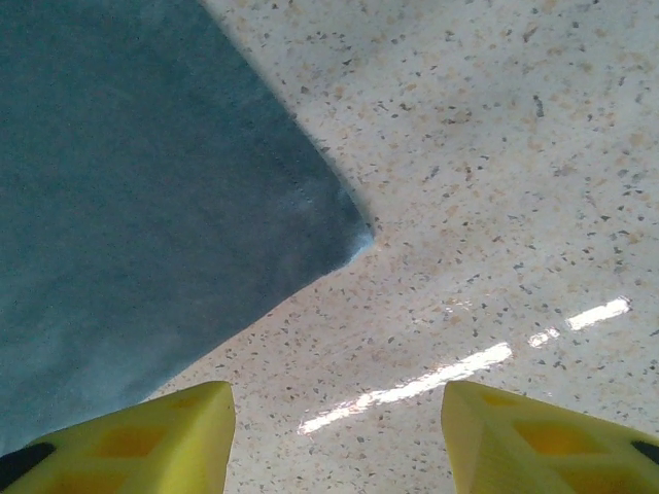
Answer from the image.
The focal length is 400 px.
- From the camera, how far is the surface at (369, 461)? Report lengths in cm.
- 20.3 centimetres.
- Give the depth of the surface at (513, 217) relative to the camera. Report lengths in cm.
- 15.4 centimetres.
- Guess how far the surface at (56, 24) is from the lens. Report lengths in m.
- 0.177 metres.
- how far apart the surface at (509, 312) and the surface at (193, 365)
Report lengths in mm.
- 158 millimetres.
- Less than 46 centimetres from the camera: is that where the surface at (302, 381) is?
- Yes.
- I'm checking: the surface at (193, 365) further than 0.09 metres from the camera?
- Yes.
